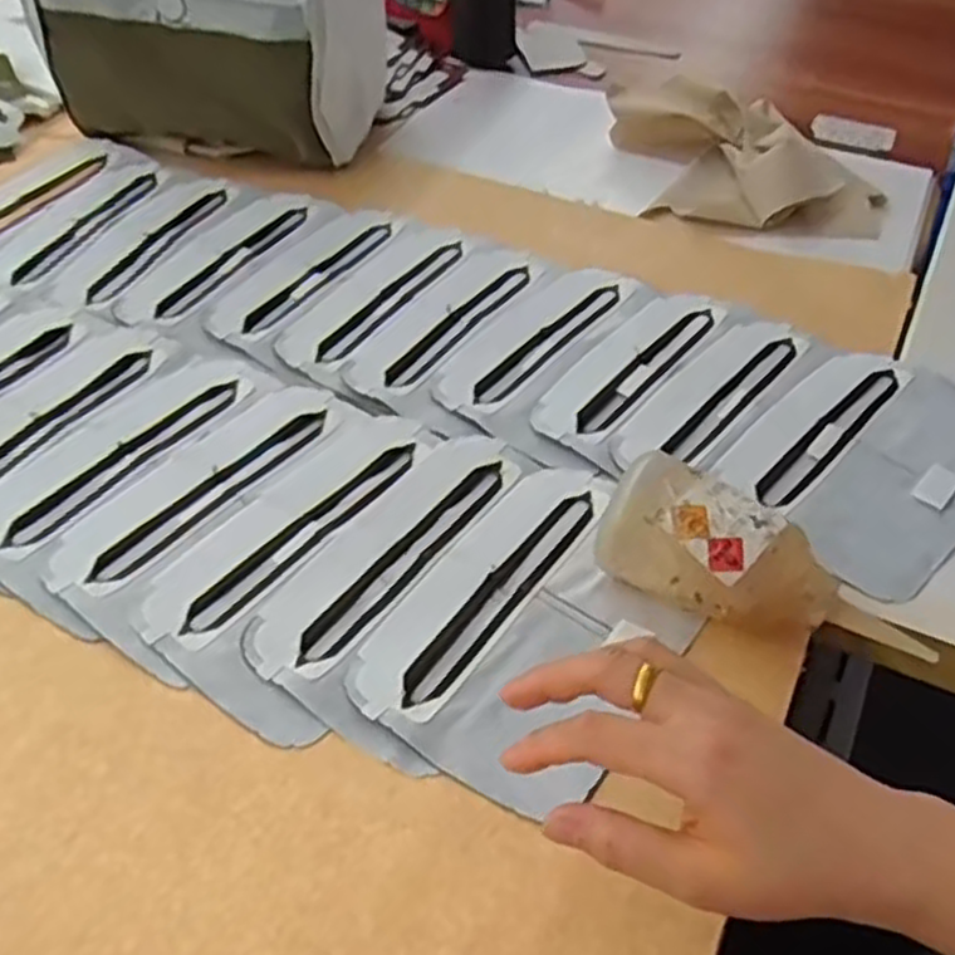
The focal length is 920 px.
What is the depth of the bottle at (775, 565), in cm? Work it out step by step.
Endpoints: (611, 496), (935, 663)
Physical size: about 18.1 cm
Apparent size = sqrt((935 - 611)^2 + (663 - 496)^2) = 365 px
Distance = focal length * physical size / apparent size = 920 * 18.1 / 365 = 45.6 cm
